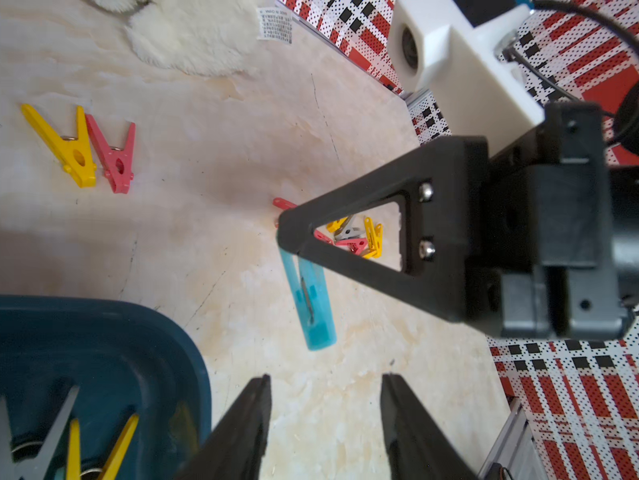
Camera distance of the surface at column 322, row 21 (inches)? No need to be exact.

The camera is 21 inches from the surface at column 322, row 21.

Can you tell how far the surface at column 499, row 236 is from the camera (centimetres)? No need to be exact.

8 centimetres.

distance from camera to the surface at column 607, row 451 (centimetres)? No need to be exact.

Somewhere near 47 centimetres.

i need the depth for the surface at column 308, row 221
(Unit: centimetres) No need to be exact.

The depth is 11 centimetres.

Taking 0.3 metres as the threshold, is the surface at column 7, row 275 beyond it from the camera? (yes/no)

No.

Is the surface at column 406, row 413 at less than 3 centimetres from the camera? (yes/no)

No.

